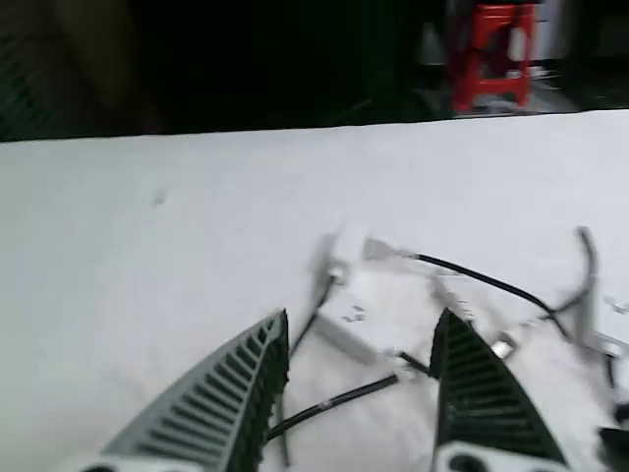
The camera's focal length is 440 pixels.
depth to the surface at (209, 290) ... 33.3 centimetres
farther item, the surface at (355, 223) vs the surface at (325, 424) ... the surface at (355, 223)
closer to camera (the surface at (470, 188) vs the blurry white socket block at (345, 338)) ... the blurry white socket block at (345, 338)
depth of the surface at (3, 372) ... 28.7 centimetres
sensor-to-surface at (572, 208) distance ... 39.0 centimetres
real distance the surface at (572, 208) to the blurry white socket block at (345, 338) ... 24.9 centimetres
the surface at (252, 302) depth (from camera) ... 32.3 centimetres
